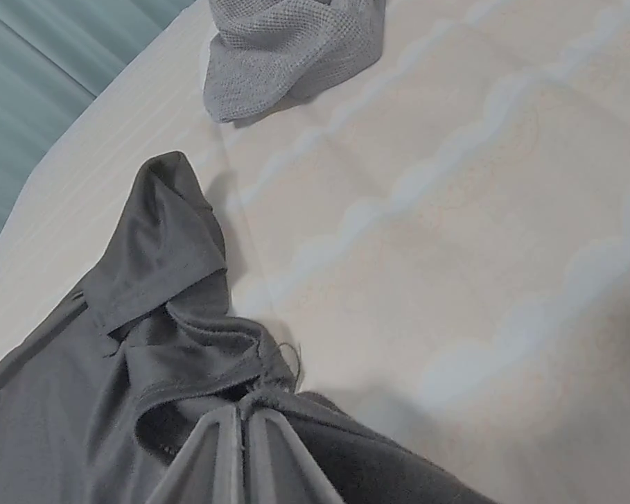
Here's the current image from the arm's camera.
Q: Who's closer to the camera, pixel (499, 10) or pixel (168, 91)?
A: Pixel (499, 10)
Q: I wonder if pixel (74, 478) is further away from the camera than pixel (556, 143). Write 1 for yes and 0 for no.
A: 1
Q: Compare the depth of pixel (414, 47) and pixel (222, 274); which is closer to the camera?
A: Pixel (222, 274)
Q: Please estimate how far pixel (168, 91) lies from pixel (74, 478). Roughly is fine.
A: 48 cm
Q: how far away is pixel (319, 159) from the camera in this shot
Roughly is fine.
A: 20 cm
